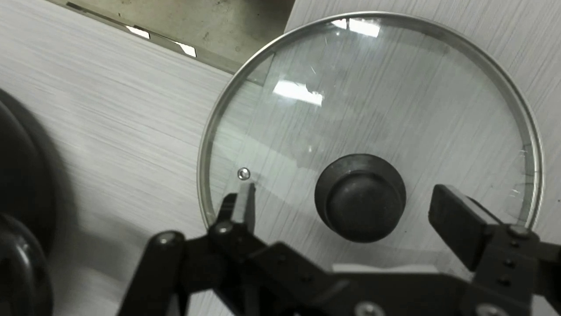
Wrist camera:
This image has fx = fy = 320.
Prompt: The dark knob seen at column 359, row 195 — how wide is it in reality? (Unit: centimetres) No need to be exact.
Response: 6 cm

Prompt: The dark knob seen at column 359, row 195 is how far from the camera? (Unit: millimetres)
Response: 207 mm

